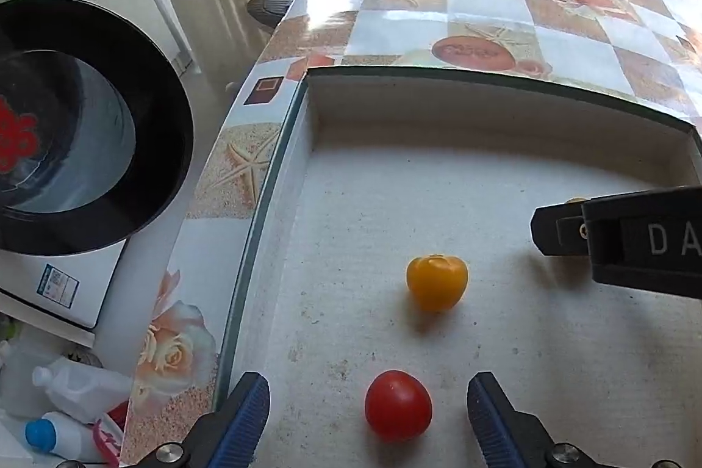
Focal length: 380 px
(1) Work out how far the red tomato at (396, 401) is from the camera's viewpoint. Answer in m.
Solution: 0.113 meters
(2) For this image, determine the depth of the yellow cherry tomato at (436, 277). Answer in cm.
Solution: 12.7 centimeters
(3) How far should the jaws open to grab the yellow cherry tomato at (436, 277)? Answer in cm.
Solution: 2.1 centimeters
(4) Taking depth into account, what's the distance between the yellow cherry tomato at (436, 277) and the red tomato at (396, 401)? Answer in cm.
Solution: 4.4 centimeters
